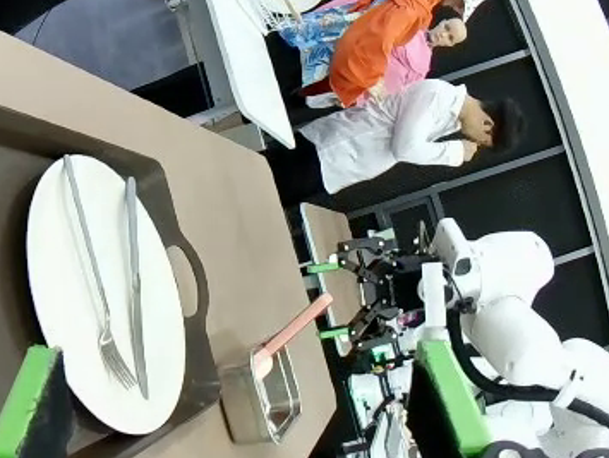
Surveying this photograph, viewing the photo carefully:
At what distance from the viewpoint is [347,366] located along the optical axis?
2288mm

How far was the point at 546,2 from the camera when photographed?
436.5cm

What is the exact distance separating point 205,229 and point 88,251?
0.364 meters

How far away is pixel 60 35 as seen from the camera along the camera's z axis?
2.066 m

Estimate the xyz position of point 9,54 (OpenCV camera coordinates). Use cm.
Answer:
(-26.4, -15.7, 50.1)

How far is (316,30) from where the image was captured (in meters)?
2.192

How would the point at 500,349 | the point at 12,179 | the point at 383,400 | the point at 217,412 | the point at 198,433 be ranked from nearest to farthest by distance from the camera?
the point at 12,179 → the point at 198,433 → the point at 217,412 → the point at 500,349 → the point at 383,400

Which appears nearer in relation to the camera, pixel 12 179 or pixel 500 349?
pixel 12 179

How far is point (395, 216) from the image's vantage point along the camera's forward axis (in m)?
4.747

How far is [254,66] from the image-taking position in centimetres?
164.4

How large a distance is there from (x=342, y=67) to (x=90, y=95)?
5.251 ft

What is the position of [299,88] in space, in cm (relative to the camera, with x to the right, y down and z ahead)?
(-1.5, -53.0, 231.8)

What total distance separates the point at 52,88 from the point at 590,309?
4670 millimetres

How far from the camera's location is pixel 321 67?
88.01 inches

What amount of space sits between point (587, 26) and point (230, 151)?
4190 millimetres

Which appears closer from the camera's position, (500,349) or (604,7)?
(500,349)

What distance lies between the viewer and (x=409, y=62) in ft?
8.199

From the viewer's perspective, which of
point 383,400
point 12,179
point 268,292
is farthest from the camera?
point 383,400

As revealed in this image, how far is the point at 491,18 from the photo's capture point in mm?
4566

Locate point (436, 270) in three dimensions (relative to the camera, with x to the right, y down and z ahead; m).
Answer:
(0.158, 0.050, 0.732)

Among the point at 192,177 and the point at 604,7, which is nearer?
the point at 192,177

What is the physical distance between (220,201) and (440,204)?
12.748ft

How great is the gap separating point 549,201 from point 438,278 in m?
4.150
